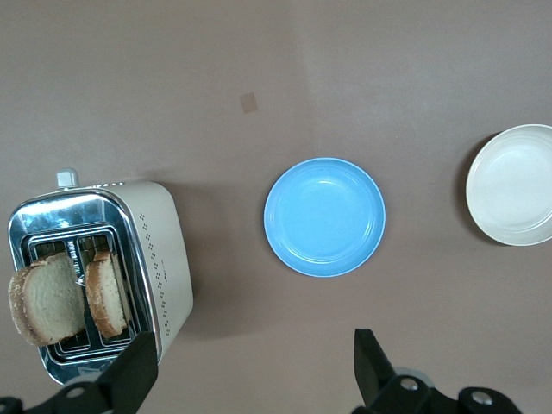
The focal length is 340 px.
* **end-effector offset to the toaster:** left 16.8 centimetres, then up 3.2 centimetres, then forward 23.0 centimetres
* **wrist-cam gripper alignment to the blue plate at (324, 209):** right 8.7 centimetres, then up 3.0 centimetres
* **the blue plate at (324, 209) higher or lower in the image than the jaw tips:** higher
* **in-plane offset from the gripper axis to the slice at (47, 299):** left 25.5 centimetres, then down 5.8 centimetres
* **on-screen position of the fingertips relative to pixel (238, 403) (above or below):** above
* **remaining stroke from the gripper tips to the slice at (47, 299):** 21.0 centimetres
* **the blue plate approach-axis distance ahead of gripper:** 40.1 centimetres
